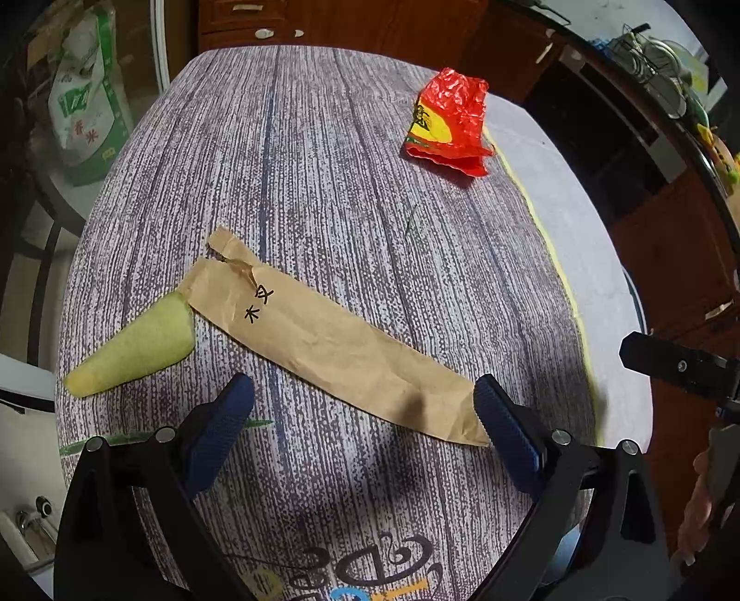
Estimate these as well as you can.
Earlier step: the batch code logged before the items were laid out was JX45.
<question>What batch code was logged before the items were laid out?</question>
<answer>The batch code logged was JX45.</answer>
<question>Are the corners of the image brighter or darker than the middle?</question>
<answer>Darker than the middle</answer>
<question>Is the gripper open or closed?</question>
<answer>The gripper is open, with a wide gap between its two fingers.</answer>
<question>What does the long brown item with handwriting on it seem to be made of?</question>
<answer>Brown paper</answer>
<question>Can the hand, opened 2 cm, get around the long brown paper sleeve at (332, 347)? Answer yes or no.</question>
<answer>No.</answer>
